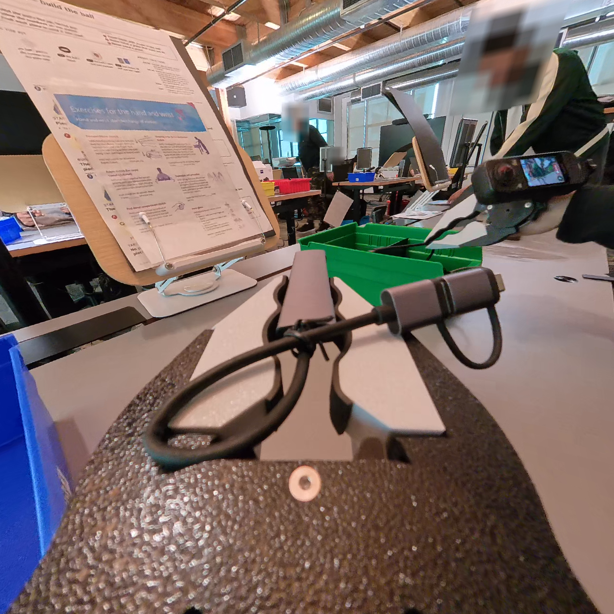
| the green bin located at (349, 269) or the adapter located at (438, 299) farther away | green bin |
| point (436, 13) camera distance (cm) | 456 |
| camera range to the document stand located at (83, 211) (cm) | 36 |
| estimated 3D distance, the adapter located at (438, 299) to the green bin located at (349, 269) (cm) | 38 |
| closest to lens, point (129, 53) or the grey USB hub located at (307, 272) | grey USB hub located at (307, 272) |
